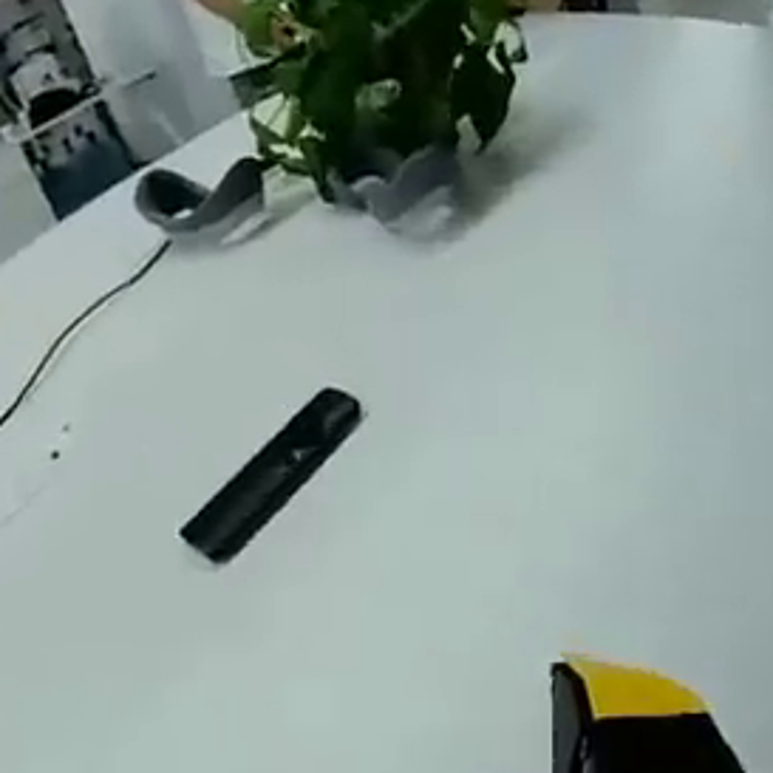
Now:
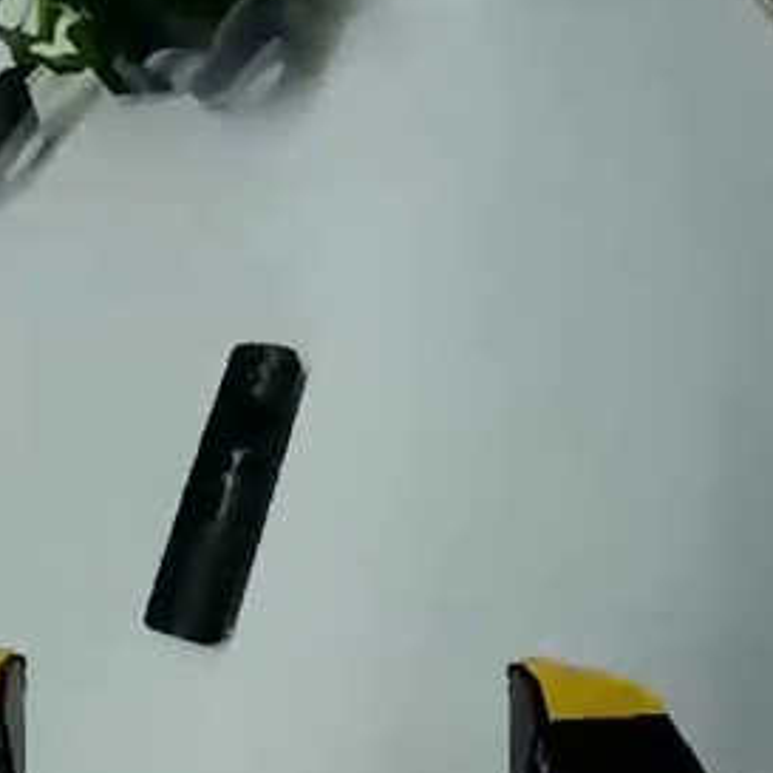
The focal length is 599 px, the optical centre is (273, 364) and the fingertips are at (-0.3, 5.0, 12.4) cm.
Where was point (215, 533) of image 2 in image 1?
[255, 496]
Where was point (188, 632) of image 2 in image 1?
[206, 550]
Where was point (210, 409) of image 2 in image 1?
[289, 421]
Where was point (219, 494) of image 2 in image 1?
[271, 474]
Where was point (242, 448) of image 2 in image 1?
[302, 450]
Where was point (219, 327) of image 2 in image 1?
[326, 374]
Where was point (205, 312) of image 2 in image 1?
[320, 366]
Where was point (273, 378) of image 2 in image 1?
[339, 417]
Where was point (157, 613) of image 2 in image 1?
[191, 531]
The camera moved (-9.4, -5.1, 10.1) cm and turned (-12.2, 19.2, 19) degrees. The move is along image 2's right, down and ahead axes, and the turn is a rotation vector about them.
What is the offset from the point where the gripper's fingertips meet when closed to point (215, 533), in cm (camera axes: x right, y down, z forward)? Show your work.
In image 1: (255, 496)
Lens distortion: small
With the camera's turn undone = (255, 496) rotated by (12.2, -19.2, -19) degrees = (76, 404)
Parallax in x = 76 - 215 = -139 px
Pixels from centre = 76 - 273 = -197 px
Depth = (focal length · move right - pixels from centre · move ahead) / parallax = (599 · (-9.4) - (-197) · 10.1) / (-139) = (-5630.6 - (-1989.7)) / (-139) = -3640.9 / (-139) = 26.2 cm
Right of the camera ≈ -2.6 cm
Down from the camera ≈ 7.6 cm
Offset = (right, down, depth) - fingertips = (-2.6, 7.6, 26.2) - (-0.3, 5.0, 12.4) = (-2.3, 2.6, 13.8) cm
Between the fingers? no
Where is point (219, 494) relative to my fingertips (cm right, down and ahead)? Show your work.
In image 1: (271, 474)
Lens distortion: small
With the camera's turn undone = (271, 474) rotated by (12.2, -19.2, -19) degrees = (84, 377)
Parallax in x = 84 - 219 = -135 px
Pixels from centre = 84 - 273 = -189 px
Depth = (focal length · move right - pixels from centre · move ahead) / parallax = (599 · (-9.4) - (-189) · 10.1) / (-135) = (-5630.6 - (-1908.9)) / (-135) = -3721.7 / (-135) = 27.6 cm
Right of the camera = (x - centre x) · depth / focal length = (219 - 273) · 27.6 / 599 = -2.5 cm
Down from the camera = (y - centre y) · depth / focal length = (494 - 364) · 27.6 / 599 = 6.0 cm
Offset = (right, down, depth) - fingertips = (-2.5, 6.0, 27.6) - (-0.3, 5.0, 12.4) = (-2.2, 1.0, 15.2) cm
Between the fingers? no
